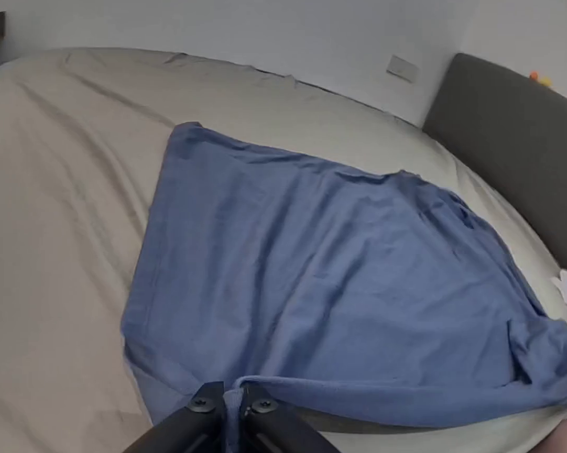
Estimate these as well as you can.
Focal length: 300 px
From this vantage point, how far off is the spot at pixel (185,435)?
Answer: 6.4 cm
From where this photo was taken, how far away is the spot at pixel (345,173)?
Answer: 54.7 cm
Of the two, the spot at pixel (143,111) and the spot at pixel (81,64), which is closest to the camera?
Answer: the spot at pixel (143,111)
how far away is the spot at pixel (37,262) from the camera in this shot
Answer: 20.5 cm
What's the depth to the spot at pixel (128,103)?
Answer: 54.7 cm
